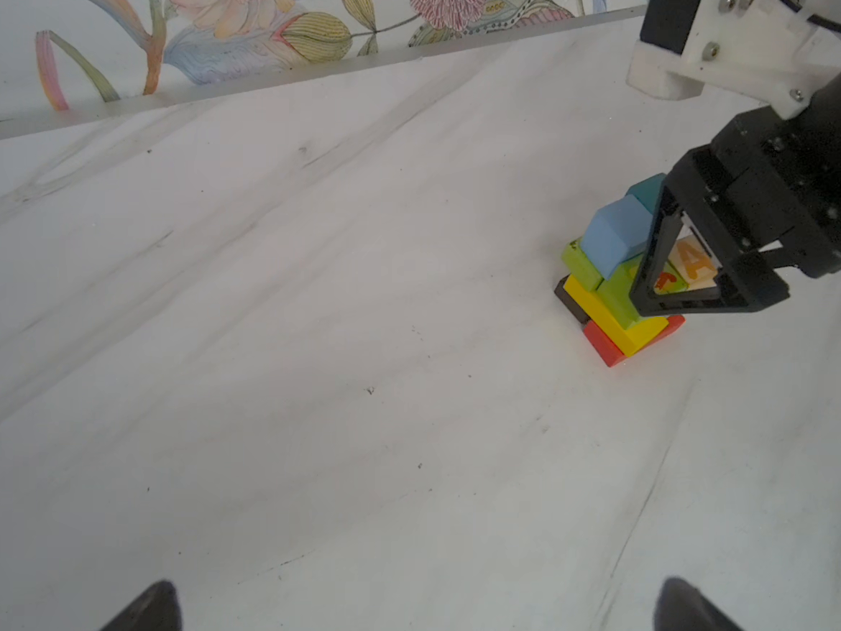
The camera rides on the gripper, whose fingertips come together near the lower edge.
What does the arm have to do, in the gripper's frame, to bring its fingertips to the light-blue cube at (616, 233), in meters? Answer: 0.115m to the right, then 0.012m up, then 0.208m forward
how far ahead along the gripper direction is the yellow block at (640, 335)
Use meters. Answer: about 0.205m
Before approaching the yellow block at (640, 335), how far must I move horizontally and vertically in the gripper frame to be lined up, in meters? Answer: 0.139m to the right, then 0.048m down
